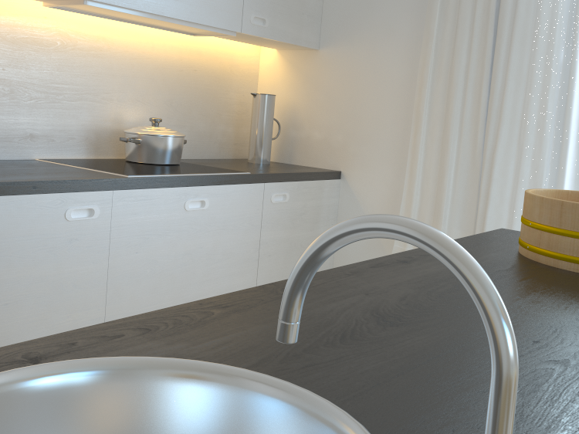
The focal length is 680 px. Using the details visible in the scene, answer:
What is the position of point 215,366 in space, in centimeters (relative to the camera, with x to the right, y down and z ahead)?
(-8, 15, 71)

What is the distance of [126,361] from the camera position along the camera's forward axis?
27.9 inches

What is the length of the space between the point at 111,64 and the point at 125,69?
78 millimetres

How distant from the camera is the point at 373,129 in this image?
3.28 metres

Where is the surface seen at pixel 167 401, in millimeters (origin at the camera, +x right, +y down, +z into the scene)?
(-124, 186, 710)

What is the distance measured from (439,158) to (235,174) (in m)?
0.91

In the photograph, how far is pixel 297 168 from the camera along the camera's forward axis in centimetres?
334

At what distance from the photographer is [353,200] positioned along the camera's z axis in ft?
11.1

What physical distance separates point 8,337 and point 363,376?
166cm

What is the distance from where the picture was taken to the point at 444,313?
0.99 meters

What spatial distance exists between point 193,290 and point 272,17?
1.31 meters

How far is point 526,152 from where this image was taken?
2734mm

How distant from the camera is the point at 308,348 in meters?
0.80

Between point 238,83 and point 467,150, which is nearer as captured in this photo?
point 467,150

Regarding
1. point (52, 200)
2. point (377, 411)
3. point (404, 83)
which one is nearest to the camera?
point (377, 411)

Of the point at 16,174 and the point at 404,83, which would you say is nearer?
the point at 16,174

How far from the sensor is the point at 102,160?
2.88m

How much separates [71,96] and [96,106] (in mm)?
133

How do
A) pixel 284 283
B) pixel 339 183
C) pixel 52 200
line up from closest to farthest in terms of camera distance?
pixel 284 283, pixel 52 200, pixel 339 183

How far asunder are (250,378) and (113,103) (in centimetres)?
247

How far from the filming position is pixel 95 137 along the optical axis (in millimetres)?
2918

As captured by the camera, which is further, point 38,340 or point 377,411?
point 38,340

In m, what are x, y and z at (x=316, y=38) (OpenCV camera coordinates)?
(0.13, -0.90, 3.40)
